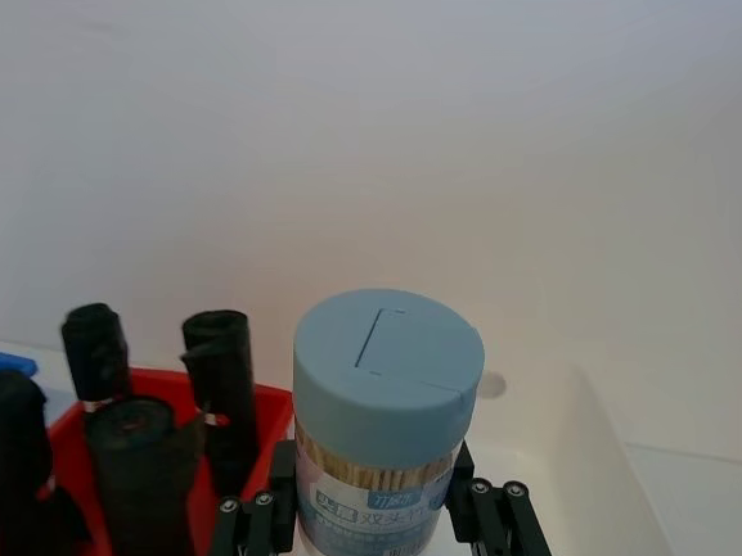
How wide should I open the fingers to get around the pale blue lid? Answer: approx. 1.6 inches
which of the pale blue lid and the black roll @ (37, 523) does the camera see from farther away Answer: the black roll
